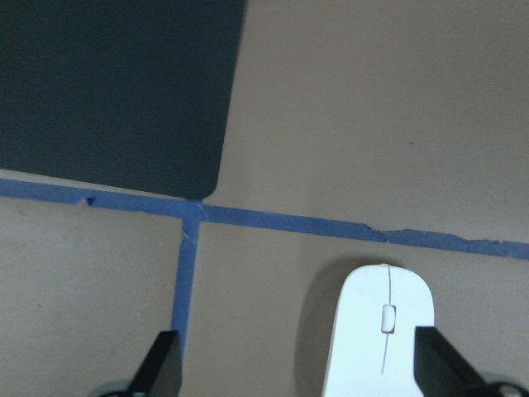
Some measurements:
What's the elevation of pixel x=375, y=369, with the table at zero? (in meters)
0.026
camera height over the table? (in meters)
0.221
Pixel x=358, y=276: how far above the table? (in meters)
0.016
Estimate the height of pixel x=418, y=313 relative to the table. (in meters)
0.021
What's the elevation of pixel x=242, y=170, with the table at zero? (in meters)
0.000
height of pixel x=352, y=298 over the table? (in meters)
0.020
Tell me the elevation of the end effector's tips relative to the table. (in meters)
0.070
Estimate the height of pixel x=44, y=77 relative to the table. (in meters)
0.000
